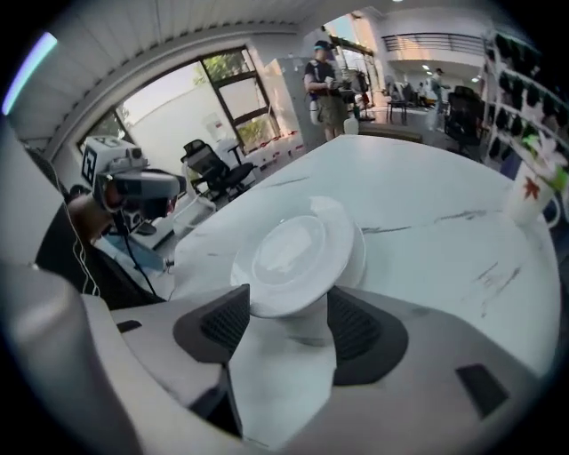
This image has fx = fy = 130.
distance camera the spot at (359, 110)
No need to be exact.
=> about 2.8 meters
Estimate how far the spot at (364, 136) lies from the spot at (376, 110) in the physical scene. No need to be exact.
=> about 4.7 meters
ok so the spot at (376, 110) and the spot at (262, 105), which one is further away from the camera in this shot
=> the spot at (376, 110)
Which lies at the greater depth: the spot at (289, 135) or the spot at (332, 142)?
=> the spot at (289, 135)
